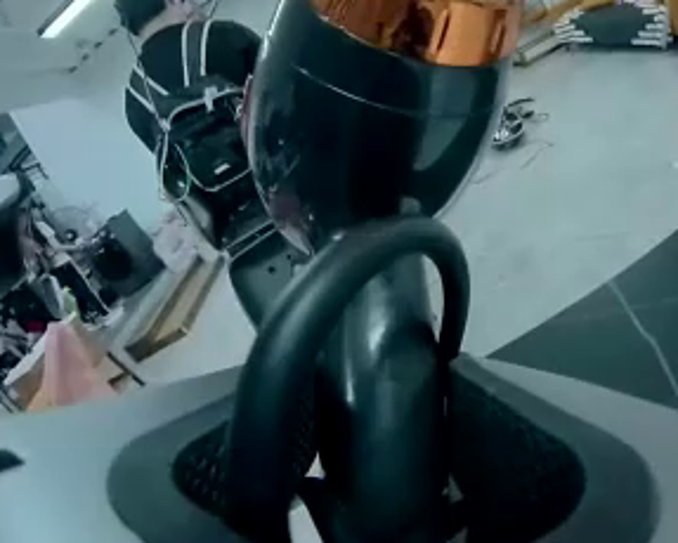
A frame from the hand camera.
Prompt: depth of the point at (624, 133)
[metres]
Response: 1.47 m

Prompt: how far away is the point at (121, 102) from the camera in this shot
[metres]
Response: 3.75 m

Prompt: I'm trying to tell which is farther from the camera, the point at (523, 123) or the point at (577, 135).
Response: the point at (523, 123)

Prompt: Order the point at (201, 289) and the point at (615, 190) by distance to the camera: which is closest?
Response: the point at (615, 190)

